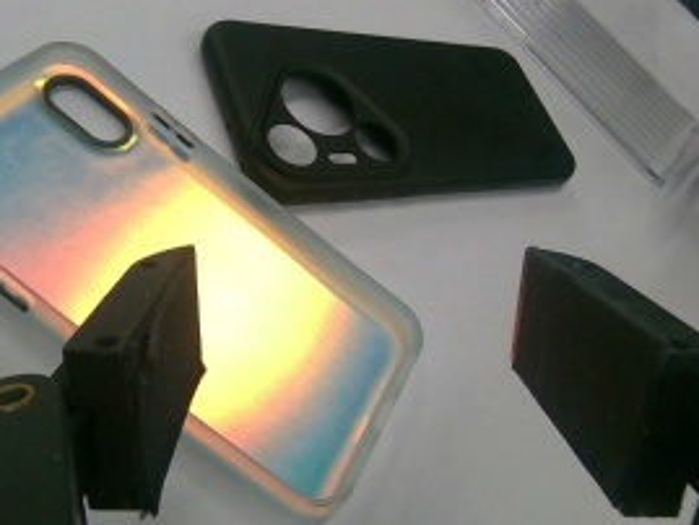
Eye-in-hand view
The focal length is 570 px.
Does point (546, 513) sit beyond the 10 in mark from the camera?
no
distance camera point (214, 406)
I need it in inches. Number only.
5.8
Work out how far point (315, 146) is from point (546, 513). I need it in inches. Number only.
5.6
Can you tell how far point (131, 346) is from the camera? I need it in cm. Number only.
6.8
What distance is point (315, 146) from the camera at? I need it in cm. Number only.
19.5
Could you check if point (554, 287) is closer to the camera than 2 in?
no
